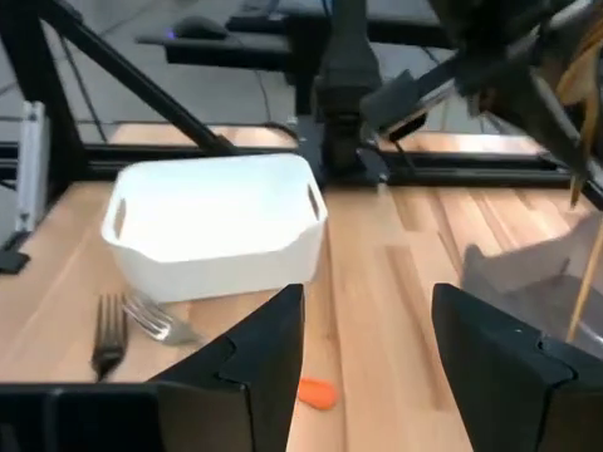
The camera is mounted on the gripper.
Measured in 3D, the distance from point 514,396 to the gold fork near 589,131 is 19.0 centimetres.
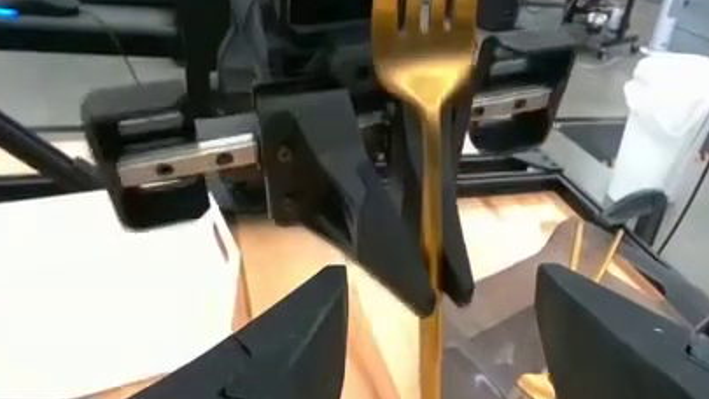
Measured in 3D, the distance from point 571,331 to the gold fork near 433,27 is 9.1 centimetres.
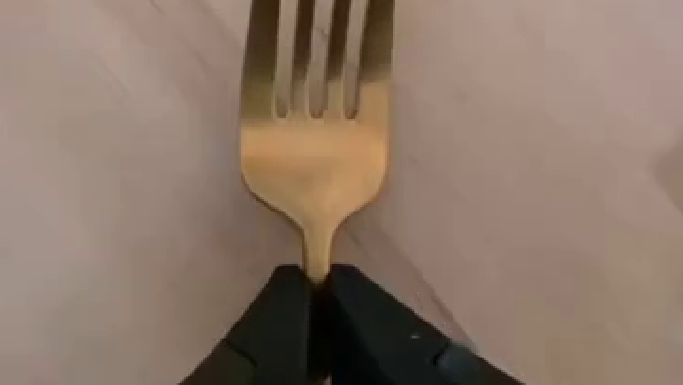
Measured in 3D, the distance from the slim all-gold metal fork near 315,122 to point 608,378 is 7.1 centimetres.
